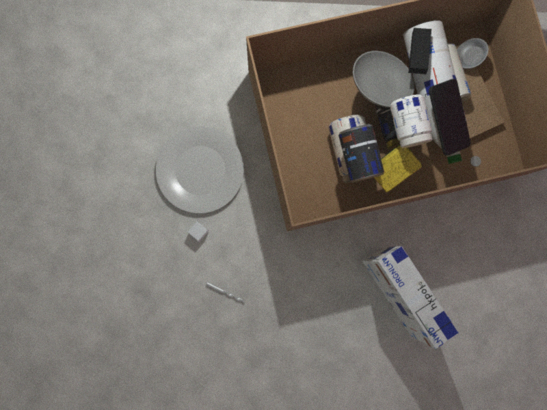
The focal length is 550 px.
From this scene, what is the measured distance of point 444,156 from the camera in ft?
4.365

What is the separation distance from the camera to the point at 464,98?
50.10 inches

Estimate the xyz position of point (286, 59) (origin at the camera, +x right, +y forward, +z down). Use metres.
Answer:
(0.032, 1.301, -0.346)

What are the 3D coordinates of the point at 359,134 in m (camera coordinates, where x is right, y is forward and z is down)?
(0.176, 1.127, -0.145)

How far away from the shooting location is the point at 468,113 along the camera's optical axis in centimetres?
131.4

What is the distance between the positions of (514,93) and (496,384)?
0.684 meters

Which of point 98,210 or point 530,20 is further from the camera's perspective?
point 98,210

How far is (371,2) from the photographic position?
221.1 centimetres

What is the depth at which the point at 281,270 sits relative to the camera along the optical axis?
1300mm

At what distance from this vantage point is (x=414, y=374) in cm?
128.4

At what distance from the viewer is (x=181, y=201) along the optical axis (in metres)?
1.297

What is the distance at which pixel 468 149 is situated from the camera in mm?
1333

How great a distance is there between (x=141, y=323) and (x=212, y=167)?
402 mm

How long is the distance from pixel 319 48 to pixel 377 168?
1.130 ft

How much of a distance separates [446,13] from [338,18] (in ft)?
0.949

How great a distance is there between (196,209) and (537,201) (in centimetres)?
81.9

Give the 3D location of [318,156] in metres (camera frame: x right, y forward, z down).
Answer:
(0.108, 1.324, -0.116)

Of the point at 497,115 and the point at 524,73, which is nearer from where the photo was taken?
the point at 524,73

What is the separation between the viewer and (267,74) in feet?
4.395

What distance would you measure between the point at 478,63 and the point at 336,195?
0.453 meters
